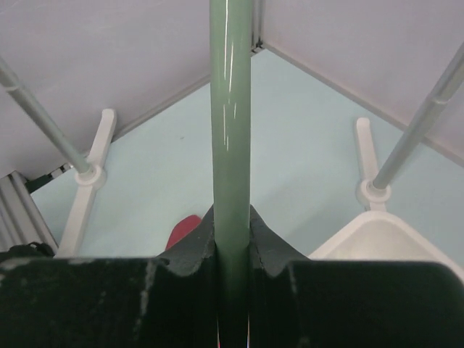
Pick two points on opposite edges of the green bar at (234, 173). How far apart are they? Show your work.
Physical size ~ 1.1 cm
Endpoints: (213, 173), (249, 173)
Apparent size = 249 - 213 = 36 px
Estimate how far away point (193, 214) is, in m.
0.530
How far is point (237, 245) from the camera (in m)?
0.088
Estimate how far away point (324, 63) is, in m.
0.737
